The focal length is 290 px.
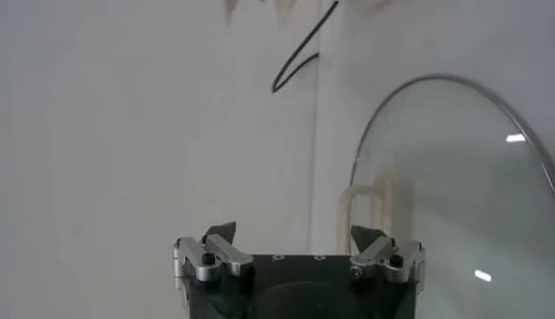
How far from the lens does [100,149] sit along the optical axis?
573 millimetres

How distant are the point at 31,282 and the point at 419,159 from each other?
2.394 feet

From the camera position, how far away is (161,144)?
0.59 meters

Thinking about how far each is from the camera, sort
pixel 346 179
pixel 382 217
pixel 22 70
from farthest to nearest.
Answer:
pixel 22 70 > pixel 346 179 > pixel 382 217

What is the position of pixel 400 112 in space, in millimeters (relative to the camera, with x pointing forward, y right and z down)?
(290, 124, -49)

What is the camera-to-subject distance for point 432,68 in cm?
25.2

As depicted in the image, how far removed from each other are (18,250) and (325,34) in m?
0.75

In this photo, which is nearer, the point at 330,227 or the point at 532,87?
the point at 532,87

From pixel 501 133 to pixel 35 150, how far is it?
2.373 feet

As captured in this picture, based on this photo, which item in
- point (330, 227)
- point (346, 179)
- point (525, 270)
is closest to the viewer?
point (525, 270)

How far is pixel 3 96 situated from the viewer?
0.54 metres

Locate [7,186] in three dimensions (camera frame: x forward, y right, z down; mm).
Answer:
(546, -525, 50)

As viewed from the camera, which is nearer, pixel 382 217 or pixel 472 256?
pixel 472 256

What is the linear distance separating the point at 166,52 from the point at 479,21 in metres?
0.55

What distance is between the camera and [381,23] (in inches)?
13.67

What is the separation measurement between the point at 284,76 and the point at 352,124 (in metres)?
0.26

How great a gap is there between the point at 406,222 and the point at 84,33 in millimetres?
665

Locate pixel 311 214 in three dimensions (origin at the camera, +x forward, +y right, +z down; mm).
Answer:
(636, 73, 120)

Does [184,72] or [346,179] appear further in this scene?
[184,72]

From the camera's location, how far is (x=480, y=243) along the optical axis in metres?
0.19

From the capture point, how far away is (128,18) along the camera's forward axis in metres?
0.57

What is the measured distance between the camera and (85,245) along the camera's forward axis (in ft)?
1.88

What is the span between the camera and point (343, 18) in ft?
1.58
